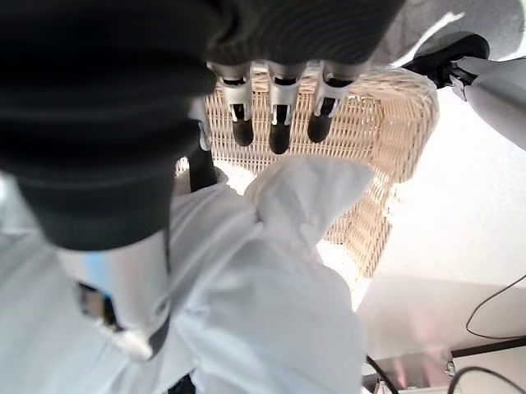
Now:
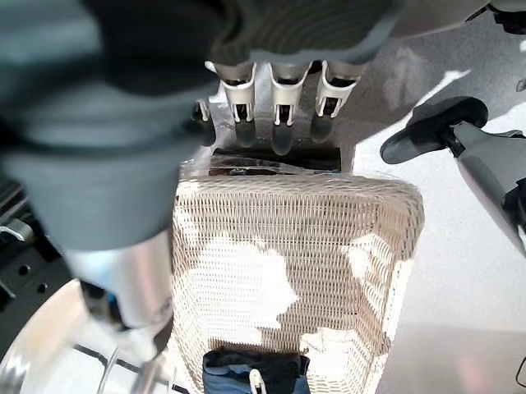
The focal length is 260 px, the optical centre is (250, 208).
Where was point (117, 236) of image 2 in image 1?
on the gripper
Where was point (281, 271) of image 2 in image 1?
hidden
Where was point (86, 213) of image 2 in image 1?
moved
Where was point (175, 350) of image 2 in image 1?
hidden
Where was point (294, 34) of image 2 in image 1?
on the gripper
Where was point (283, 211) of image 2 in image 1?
hidden
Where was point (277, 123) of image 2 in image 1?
on the gripper
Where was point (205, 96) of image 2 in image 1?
on the gripper
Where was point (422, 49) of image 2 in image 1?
out of view
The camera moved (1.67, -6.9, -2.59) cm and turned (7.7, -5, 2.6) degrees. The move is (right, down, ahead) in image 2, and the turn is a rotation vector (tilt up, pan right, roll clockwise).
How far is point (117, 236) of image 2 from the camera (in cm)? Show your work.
Same point in image 1: it moves with the camera, so can't triangulate
Depth ≈ 6.5 cm
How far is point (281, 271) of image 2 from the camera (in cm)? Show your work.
Same point in image 1: hidden, so can't triangulate
Depth ≈ 42.1 cm
